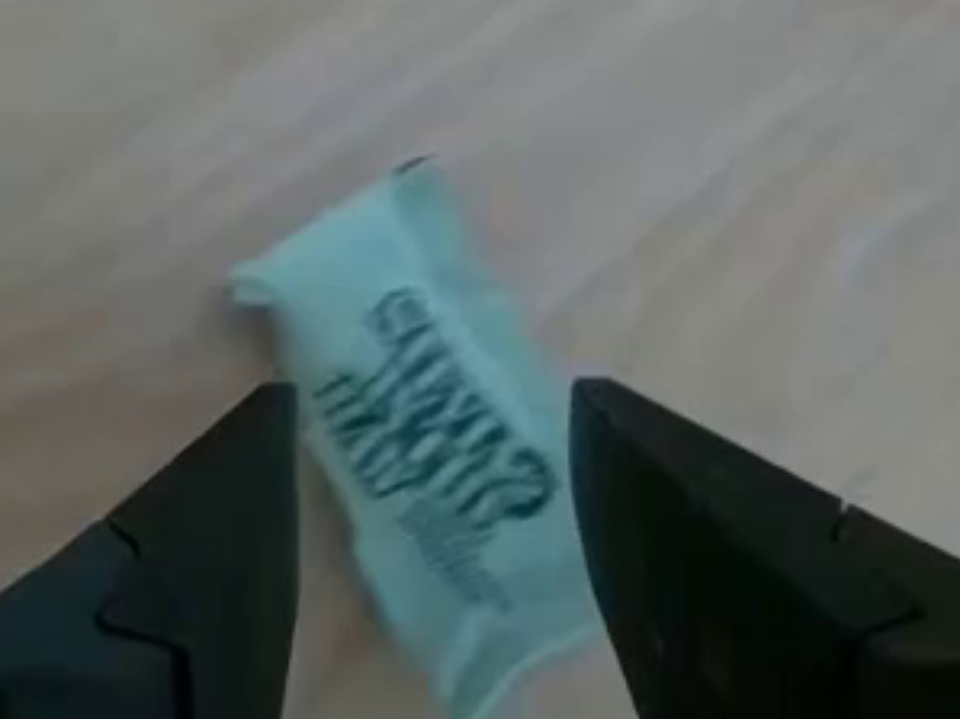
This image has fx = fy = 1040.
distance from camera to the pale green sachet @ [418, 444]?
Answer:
around 12.2 centimetres
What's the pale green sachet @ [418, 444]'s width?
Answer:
around 3.3 centimetres
